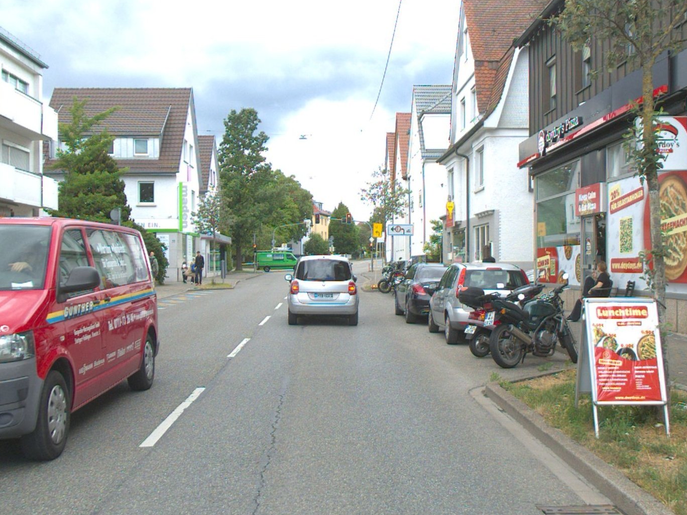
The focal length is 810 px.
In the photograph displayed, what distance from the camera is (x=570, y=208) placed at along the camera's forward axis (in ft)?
80.9

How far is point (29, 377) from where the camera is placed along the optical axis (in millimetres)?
6210

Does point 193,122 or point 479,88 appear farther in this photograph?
point 193,122

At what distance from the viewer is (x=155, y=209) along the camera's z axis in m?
52.0

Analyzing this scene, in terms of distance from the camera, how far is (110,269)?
7.34 m

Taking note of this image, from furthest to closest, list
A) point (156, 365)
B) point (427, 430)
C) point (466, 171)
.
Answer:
point (466, 171) > point (156, 365) > point (427, 430)

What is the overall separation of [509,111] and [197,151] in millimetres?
33784

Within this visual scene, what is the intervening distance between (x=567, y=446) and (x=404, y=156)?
5777 cm

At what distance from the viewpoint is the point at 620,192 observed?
17892mm

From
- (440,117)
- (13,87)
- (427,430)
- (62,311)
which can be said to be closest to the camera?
(62,311)

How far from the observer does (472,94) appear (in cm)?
3554

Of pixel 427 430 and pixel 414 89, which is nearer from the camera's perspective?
pixel 427 430

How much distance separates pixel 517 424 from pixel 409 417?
3.44ft

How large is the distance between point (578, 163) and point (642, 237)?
17.7ft

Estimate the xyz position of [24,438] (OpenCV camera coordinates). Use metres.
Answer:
(-2.83, 1.53, 7.20)

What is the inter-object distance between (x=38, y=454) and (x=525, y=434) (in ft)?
13.7

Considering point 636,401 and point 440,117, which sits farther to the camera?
point 440,117

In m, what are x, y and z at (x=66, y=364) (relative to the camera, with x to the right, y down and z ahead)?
(-2.22, 0.81, 6.50)

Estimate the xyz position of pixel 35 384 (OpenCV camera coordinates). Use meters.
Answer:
(-2.36, 0.93, 6.24)

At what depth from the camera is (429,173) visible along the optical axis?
1991 inches

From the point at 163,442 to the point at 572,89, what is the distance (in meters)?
16.8

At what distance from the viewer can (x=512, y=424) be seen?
7708mm

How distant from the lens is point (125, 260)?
9097mm
